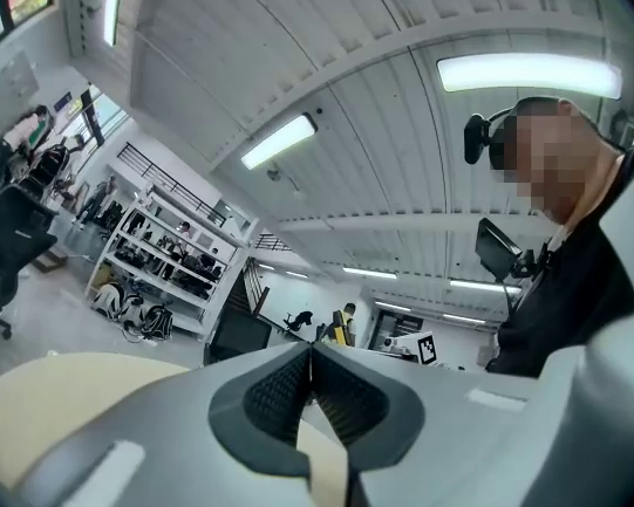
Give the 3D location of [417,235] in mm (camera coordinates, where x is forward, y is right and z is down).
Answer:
(2580, 1584, -277)

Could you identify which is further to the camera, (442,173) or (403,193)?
(403,193)

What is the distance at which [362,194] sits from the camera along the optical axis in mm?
2315

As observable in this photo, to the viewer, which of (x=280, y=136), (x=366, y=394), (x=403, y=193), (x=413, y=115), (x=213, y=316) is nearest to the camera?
(x=366, y=394)

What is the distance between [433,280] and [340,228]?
7.860 ft

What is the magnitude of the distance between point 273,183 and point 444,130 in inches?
96.87

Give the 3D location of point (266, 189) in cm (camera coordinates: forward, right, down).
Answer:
(303.1, -90.9, -117.8)

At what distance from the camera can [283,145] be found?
5.041 feet

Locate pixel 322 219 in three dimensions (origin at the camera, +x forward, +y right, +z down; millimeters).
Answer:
(2988, 102, -583)

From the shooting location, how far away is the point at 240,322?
4.516 feet

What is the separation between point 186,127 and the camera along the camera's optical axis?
202.9cm

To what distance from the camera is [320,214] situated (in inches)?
123.99

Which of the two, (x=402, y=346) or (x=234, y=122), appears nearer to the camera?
(x=402, y=346)

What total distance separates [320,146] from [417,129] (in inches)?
40.91

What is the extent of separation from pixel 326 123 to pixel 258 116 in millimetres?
730

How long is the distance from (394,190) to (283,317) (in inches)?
200.69

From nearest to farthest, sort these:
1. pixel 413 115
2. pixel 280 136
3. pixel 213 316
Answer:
pixel 413 115
pixel 280 136
pixel 213 316

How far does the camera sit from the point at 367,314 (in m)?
4.87

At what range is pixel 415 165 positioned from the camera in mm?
1590

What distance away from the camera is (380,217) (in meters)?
2.51

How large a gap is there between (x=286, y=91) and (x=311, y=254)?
3.89 meters

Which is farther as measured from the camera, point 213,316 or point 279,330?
point 279,330

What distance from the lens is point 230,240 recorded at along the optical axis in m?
3.04
